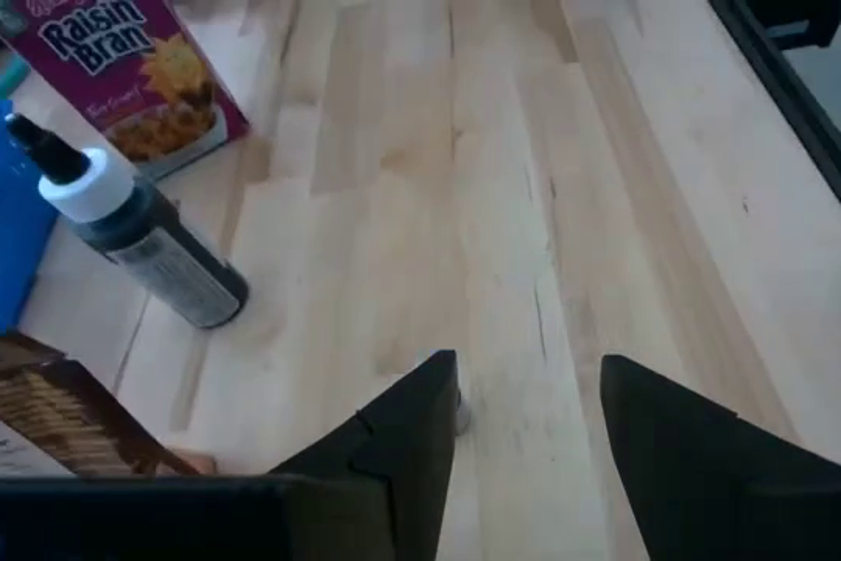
How distant is the purple Raisin Bran carton at <122, 70> from the gripper fingertips (inches)?

Estimated at 12.0 inches.

Please report the left/right offset of the dark bottle at <137, 234> from the gripper. Give it in inches.

5.9 inches left.

how far from the brown packet at <52, 421> are the gripper tips right now
Give it in inches.

roughly 5.3 inches

Robot self-check: advance 2 inches in gripper direction; still short of the dark bottle at <137, 234>? (yes/no)

Yes

Find how much the dark bottle at <137, 234> is above or below the end effector axis, per the wrist camera. Give it in inches.

0.2 inches up.

